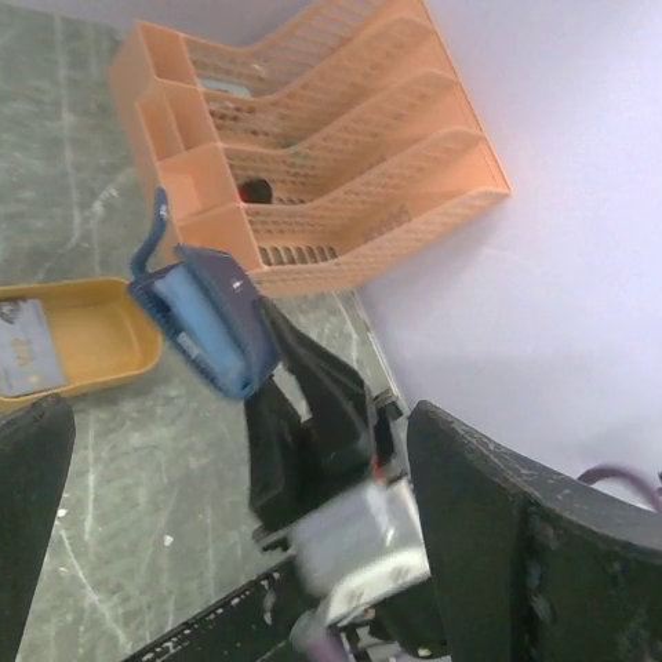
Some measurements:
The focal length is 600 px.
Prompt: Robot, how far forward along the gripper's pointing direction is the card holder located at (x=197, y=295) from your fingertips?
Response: ~10.4 centimetres

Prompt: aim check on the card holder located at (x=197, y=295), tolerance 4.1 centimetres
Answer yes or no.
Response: No

